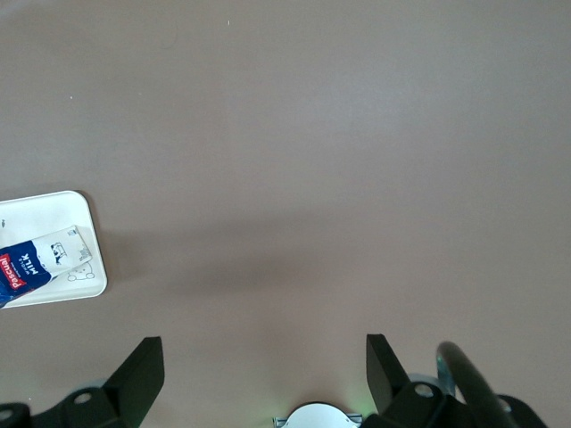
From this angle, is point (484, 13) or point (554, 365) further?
point (554, 365)

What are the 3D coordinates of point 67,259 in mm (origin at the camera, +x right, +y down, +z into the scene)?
(-400, 81, 622)

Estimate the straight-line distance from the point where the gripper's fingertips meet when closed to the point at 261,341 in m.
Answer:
0.572

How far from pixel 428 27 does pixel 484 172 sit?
0.267 m

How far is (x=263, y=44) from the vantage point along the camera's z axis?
0.598 meters

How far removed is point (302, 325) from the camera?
2.249 feet

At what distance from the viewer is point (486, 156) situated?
0.602 meters

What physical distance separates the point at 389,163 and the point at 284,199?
20.0 cm

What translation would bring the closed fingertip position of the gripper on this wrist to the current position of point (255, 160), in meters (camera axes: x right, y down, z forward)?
(-0.048, -0.161, 0.471)

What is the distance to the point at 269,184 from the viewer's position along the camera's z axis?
2.102 feet

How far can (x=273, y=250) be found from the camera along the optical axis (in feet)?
2.174

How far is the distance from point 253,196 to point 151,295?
0.974ft

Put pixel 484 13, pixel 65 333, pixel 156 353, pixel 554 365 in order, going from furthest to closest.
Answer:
pixel 65 333, pixel 554 365, pixel 484 13, pixel 156 353

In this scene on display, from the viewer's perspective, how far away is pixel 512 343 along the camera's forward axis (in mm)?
659

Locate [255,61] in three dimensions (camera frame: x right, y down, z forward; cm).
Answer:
(-5.6, -27.0, 60.5)

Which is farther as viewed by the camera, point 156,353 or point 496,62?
point 496,62

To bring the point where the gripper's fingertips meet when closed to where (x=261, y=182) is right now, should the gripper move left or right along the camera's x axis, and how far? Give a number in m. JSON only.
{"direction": "left", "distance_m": 0.037}

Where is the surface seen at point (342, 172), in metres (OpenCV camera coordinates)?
(0.099, -0.078, 0.627)

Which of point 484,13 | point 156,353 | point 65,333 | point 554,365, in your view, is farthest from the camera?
point 65,333

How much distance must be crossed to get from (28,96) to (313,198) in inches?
22.55

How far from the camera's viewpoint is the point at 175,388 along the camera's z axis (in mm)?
736

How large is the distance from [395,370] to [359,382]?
0.660m

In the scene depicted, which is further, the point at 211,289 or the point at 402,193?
the point at 211,289

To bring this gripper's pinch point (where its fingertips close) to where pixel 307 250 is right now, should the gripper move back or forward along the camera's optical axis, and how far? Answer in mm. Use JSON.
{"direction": "forward", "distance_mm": 494}

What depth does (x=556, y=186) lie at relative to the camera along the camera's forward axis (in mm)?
602

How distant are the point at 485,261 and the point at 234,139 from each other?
516 mm

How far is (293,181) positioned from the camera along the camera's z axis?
63.7cm
